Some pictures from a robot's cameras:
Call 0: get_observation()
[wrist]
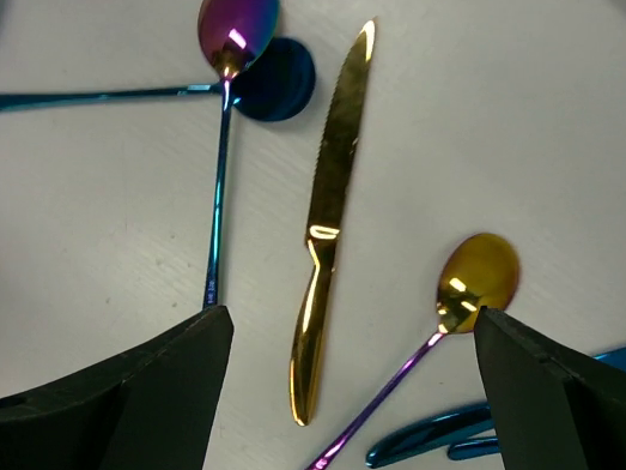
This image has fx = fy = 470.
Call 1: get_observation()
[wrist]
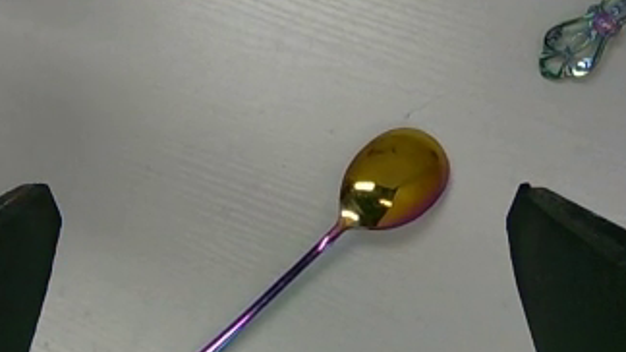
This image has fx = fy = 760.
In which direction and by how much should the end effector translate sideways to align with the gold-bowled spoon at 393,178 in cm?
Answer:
5.0 to the right
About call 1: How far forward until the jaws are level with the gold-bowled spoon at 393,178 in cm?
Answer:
11.0
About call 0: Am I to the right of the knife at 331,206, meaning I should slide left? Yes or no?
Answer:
yes
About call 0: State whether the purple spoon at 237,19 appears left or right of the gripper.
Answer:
left
